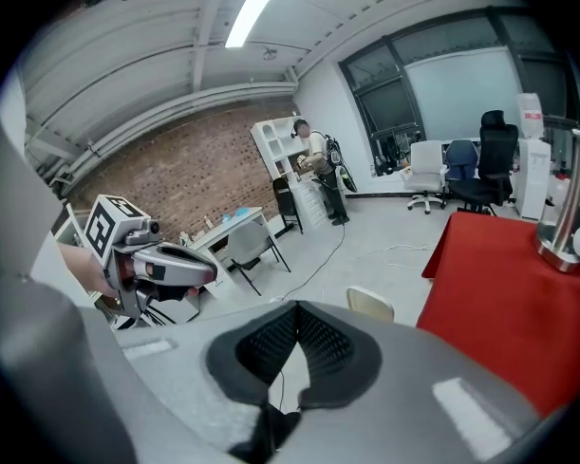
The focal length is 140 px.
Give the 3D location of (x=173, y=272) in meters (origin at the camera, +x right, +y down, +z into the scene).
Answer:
(-0.142, 0.049, 0.145)

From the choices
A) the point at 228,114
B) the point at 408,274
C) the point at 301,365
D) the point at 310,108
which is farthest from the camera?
the point at 310,108

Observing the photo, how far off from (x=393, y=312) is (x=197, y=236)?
228.6 cm

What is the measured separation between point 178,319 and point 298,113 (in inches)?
158.73

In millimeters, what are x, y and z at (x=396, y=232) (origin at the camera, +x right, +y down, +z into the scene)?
(1209, 0, 1401)

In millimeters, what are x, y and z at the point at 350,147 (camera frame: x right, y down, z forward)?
(1053, -1489, 2182)

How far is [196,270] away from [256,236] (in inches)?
46.30

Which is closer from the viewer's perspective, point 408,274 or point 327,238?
point 408,274

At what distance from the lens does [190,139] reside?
5.458 ft

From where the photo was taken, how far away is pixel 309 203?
2163 mm

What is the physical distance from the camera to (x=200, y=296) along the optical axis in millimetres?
1951

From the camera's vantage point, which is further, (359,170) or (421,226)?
(359,170)

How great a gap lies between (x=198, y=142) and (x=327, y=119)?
7.173 ft

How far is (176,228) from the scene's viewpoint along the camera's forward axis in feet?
5.850

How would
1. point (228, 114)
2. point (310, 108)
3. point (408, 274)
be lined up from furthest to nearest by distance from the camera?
point (310, 108)
point (228, 114)
point (408, 274)

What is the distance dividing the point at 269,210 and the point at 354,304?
222.5cm

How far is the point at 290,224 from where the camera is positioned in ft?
8.879

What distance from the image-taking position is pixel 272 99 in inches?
84.57

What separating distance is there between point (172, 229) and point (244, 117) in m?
2.107

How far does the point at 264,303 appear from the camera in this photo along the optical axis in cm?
137.2

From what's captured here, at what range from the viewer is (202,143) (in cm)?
176.8

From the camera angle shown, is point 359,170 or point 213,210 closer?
point 213,210

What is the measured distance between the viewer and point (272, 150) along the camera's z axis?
2.140 m
